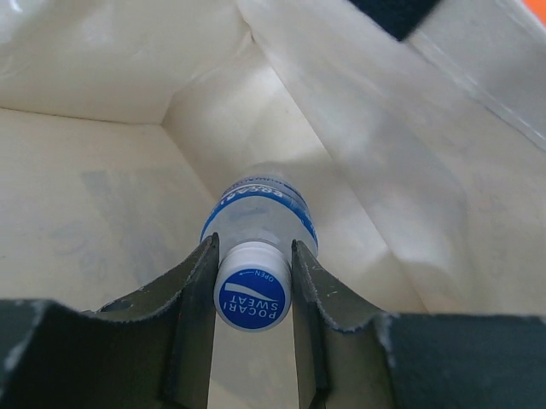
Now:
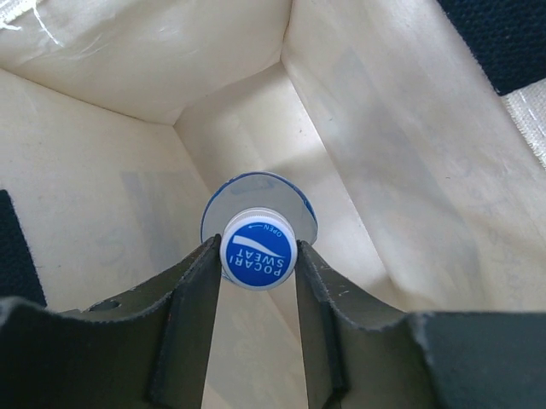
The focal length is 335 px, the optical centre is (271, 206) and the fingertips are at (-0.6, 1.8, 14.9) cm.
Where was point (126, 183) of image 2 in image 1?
[89, 182]
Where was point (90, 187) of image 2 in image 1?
[38, 188]
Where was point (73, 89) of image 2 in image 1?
[16, 104]
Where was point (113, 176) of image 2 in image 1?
[71, 177]
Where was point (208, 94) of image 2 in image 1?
[185, 89]
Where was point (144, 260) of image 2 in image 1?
[113, 250]
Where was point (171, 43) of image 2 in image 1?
[106, 50]
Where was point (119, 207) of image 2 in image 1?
[79, 203]
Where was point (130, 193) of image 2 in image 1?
[95, 191]
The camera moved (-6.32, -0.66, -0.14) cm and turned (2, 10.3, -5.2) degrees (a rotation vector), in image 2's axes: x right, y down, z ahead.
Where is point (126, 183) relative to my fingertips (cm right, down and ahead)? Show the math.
Match in image 1: (89, 182)
Lens distortion: small
Without the rotation = (89, 182) rotated by (-2, -10.3, 5.2) degrees = (5, 170)
Disparity in x = 5 - 126 = -121 px
Pixels from centre = 5 - 271 = -266 px
Depth = (focal length * move right - pixels from centre * move ahead) / disparity = (335 * (-6.32) - (-266) * (-0.14)) / (-121) = (-2117.2 - 37.24) / (-121) = -2154.44 / (-121) = 17.8 cm
Right of the camera = (x - centre x) * depth / focal length = (126 - 271) * 17.8 / 335 = -7.7 cm
Down from the camera = (y - centre y) * depth / focal length = (183 - 206) * 17.8 / 335 = -1.2 cm
From the fingertips = (right, down, depth) - fingertips = (-7.7, -1.2, 17.8) - (-0.6, 1.8, 14.9) = (-7.1, -3.0, 2.9) cm
Between the fingers? no
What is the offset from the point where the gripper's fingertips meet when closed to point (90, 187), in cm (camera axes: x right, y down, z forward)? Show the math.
Match in image 1: (38, 188)
Lens distortion: small
Without the rotation = (38, 188) rotated by (-2, -10.3, 5.2) degrees = (-62, 170)
Disparity in x = -62 - 90 = -152 px
Pixels from centre = -62 - 271 = -333 px
Depth = (focal length * move right - pixels from centre * move ahead) / disparity = (335 * (-6.32) - (-333) * (-0.14)) / (-152) = (-2117.2 - 46.62) / (-152) = -2163.82 / (-152) = 14.2 cm
Right of the camera = (x - centre x) * depth / focal length = (90 - 271) * 14.2 / 335 = -7.7 cm
Down from the camera = (y - centre y) * depth / focal length = (187 - 206) * 14.2 / 335 = -0.8 cm
From the fingertips = (right, down, depth) - fingertips = (-7.7, -0.8, 14.2) - (-0.6, 1.8, 14.9) = (-7.1, -2.6, -0.7) cm
Between the fingers? no
